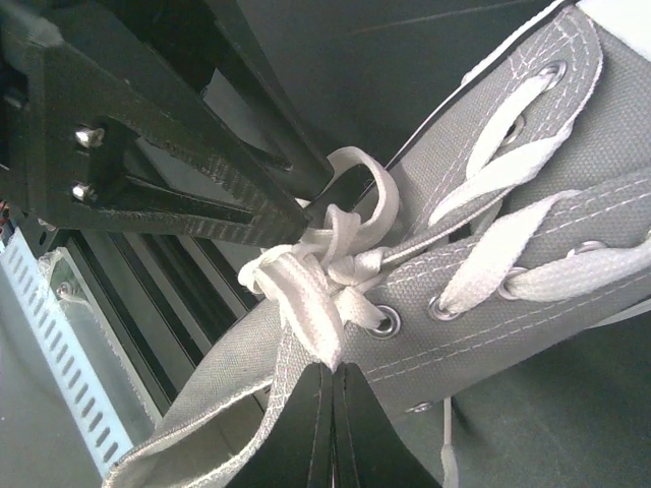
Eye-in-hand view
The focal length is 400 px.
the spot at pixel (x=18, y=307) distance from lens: 0.30 meters.
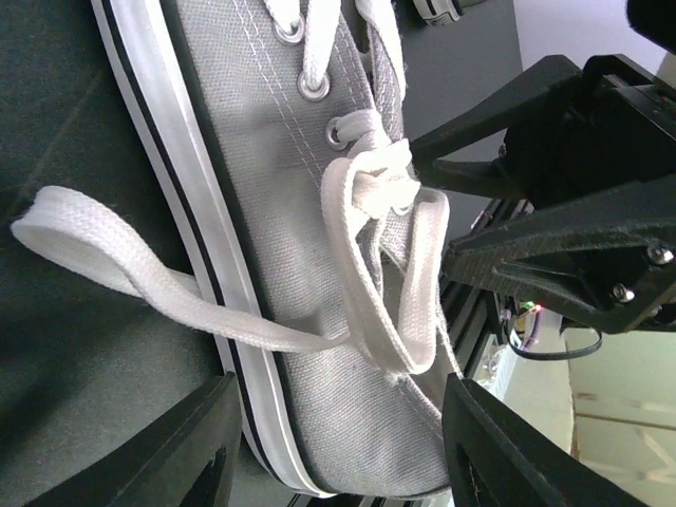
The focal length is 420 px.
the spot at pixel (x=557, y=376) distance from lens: 0.67 meters.
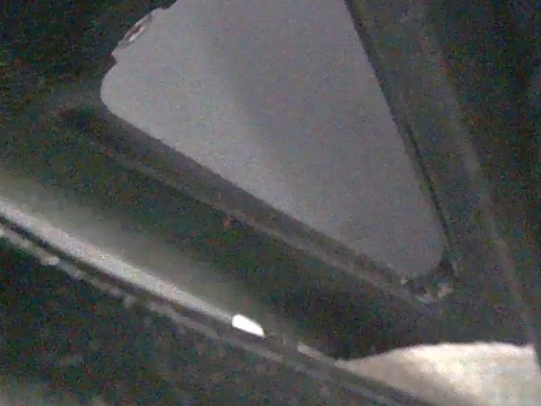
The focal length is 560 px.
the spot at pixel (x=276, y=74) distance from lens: 0.18 meters.
